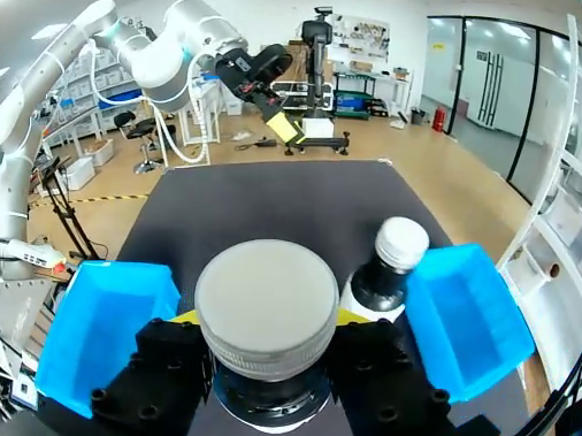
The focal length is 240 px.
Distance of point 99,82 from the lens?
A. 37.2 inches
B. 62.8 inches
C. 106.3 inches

C

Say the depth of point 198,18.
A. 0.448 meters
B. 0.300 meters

B

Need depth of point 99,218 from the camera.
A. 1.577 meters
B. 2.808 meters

A

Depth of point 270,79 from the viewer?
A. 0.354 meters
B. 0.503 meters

A

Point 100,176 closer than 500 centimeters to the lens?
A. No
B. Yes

B

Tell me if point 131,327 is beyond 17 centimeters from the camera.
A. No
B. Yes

B

